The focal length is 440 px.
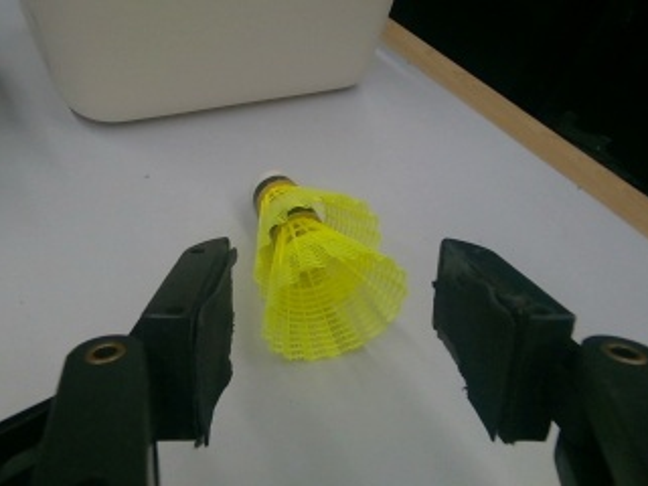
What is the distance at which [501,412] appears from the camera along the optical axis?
7.7cm

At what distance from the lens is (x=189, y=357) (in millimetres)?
69

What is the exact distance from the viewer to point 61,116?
0.901 feet

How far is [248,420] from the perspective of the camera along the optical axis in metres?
0.179

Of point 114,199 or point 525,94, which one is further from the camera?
point 525,94

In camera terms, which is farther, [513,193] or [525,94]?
[525,94]

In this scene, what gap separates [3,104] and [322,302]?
24.3 cm

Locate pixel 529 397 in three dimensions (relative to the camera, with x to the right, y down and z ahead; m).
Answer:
(0.034, 0.026, 0.076)

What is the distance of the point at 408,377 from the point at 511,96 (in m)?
1.398

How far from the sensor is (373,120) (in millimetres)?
354

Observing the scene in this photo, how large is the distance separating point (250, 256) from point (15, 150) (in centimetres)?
15.4

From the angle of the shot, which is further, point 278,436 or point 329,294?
point 329,294

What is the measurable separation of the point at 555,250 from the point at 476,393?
246mm

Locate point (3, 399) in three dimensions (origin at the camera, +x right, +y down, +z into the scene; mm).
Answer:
(-123, 60, 160)

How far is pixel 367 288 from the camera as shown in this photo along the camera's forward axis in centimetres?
21.2

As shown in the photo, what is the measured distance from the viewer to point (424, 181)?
315 mm

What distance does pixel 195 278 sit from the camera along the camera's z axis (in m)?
0.080
